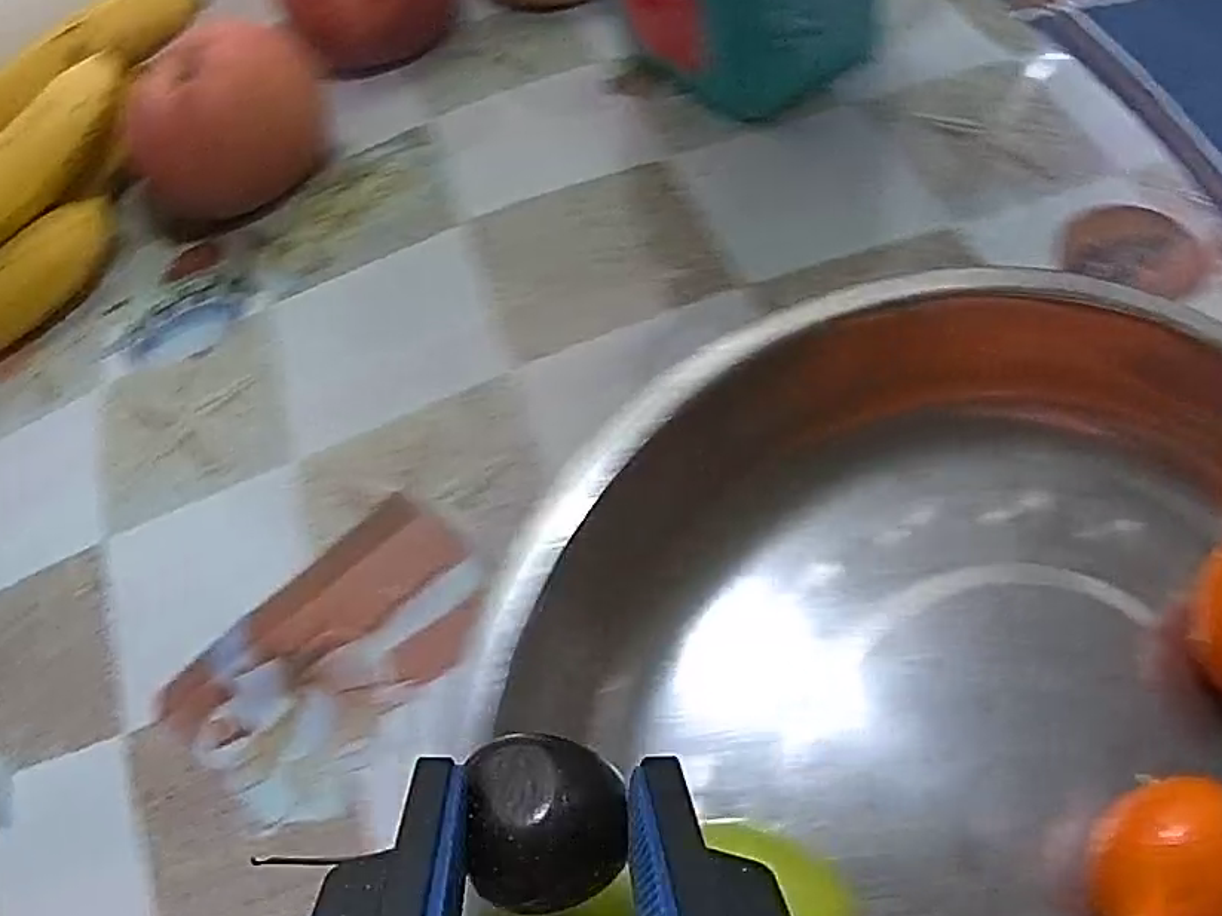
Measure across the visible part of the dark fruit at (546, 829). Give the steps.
True span ≈ 2.6 cm
Edge pixels: (545, 735), (548, 914)
Span in the image = sqrt((548 - 545)^2 + (914 - 735)^2) = 179 px
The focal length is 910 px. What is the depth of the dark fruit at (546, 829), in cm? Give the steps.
Distance from the camera = focal length * true span / span in the image = 910 * 2.6 / 179 = 13.2 cm
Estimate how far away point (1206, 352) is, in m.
0.163
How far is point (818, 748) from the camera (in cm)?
18.6
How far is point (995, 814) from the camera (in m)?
0.170
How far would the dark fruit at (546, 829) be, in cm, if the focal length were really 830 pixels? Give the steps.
Distance from the camera = focal length * true span / span in the image = 830 * 2.6 / 179 = 12.1 cm
